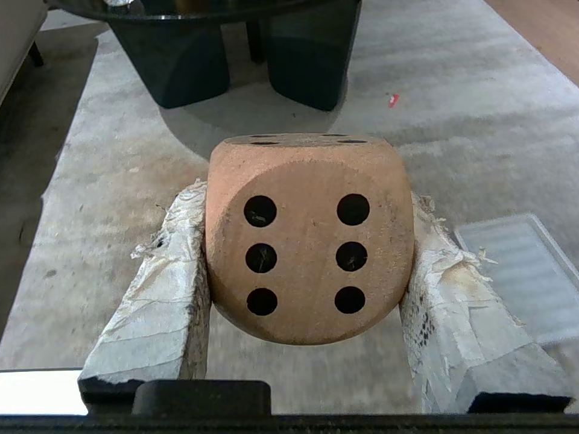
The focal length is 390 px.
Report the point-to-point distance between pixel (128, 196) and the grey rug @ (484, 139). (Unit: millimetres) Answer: about 947 mm
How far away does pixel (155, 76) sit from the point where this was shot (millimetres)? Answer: about 1103 mm
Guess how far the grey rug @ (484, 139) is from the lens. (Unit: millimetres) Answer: about 1043 mm
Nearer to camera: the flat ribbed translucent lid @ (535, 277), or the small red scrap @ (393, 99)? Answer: the flat ribbed translucent lid
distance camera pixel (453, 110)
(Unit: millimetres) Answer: about 1125 mm
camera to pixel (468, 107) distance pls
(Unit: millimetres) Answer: about 1128 mm
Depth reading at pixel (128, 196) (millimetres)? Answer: about 986 mm
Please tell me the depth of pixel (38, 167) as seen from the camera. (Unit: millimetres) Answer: about 1079 mm
